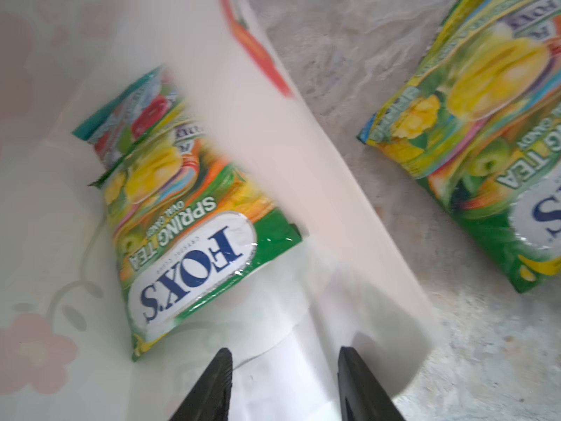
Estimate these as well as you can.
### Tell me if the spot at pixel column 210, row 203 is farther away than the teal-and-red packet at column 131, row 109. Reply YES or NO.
NO.

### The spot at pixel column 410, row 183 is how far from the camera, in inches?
7.4 in.

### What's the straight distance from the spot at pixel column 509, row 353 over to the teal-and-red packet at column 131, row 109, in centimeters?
32.4 cm.

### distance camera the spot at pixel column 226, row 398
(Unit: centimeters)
8.1 cm.

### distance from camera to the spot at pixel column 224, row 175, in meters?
0.158 m.

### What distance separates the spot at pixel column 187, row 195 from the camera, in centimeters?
16.1 cm.

